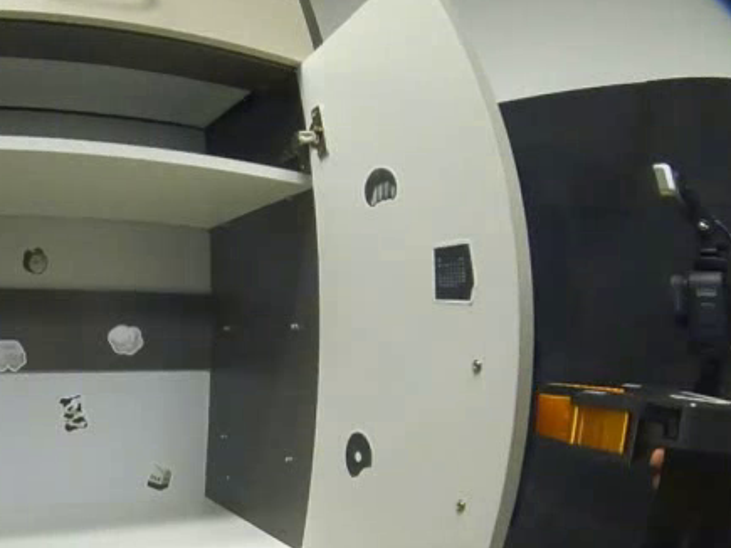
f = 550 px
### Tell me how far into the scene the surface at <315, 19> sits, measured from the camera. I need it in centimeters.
59.8 cm

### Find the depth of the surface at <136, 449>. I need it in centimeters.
60.6 cm

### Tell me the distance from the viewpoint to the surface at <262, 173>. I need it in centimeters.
53.1 cm

